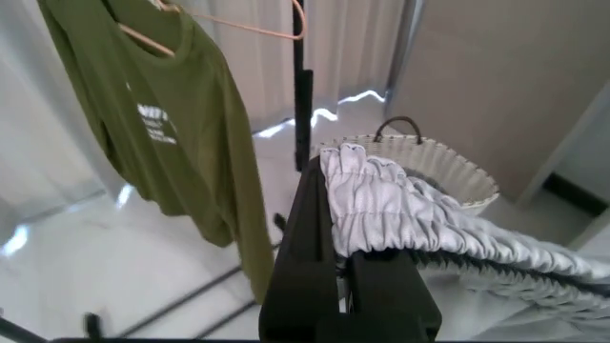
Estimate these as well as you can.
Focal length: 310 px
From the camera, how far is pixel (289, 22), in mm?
1400 millimeters
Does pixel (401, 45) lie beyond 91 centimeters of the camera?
yes
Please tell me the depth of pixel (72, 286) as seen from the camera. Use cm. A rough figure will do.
109 centimeters
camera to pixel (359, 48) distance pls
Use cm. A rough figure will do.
178 centimeters
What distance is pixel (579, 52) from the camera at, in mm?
1032 millimeters
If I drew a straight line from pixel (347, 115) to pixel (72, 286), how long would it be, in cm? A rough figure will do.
151 centimeters
